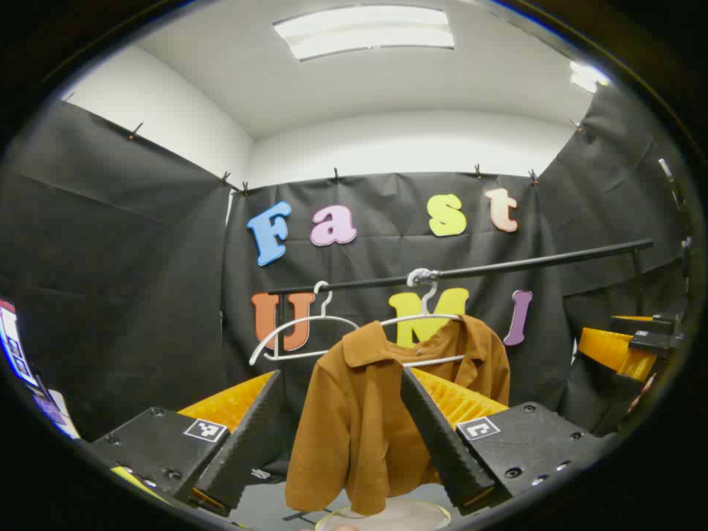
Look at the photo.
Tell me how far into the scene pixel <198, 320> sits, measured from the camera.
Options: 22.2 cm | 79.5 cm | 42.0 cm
79.5 cm
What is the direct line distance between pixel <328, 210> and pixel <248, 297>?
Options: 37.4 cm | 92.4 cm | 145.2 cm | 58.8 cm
58.8 cm
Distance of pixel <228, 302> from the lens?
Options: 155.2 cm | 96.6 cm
96.6 cm
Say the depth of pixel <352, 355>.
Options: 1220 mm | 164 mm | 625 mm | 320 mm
320 mm
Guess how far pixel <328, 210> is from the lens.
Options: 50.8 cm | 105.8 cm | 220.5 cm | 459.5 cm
105.8 cm
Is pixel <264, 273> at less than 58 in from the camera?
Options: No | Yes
Yes
